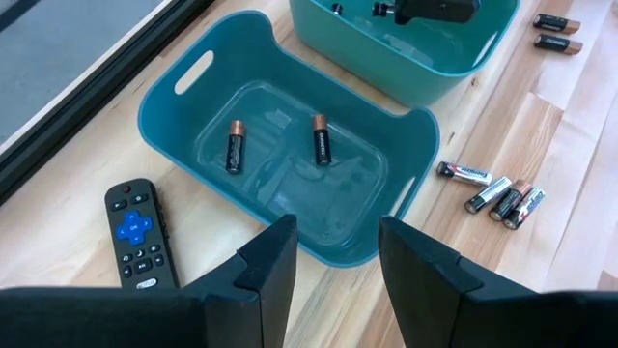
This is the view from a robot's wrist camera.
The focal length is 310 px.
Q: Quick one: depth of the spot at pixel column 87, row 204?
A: 28 centimetres.
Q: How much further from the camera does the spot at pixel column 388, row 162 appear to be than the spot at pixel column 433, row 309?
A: 23 centimetres.
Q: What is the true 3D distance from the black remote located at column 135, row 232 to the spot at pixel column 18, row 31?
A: 166 centimetres.
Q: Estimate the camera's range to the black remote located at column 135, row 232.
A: 25 centimetres.
